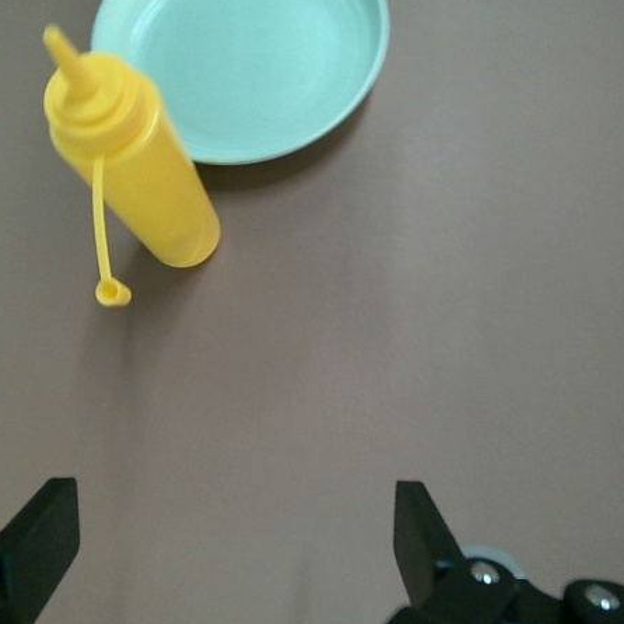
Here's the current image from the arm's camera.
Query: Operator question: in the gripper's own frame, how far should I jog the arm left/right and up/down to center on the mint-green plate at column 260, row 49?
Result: 0.1 centimeters to the right and 20.6 centimeters up
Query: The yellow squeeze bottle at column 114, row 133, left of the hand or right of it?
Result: left
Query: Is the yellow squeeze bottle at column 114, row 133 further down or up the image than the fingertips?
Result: up
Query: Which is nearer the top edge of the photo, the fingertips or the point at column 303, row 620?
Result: the fingertips
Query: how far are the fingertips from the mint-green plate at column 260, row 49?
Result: 31.4 centimeters
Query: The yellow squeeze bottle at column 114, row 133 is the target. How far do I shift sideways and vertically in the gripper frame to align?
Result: 5.1 centimeters to the left and 11.6 centimeters up
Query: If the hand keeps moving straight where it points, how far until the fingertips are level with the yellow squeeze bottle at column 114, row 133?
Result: 5.5 centimeters
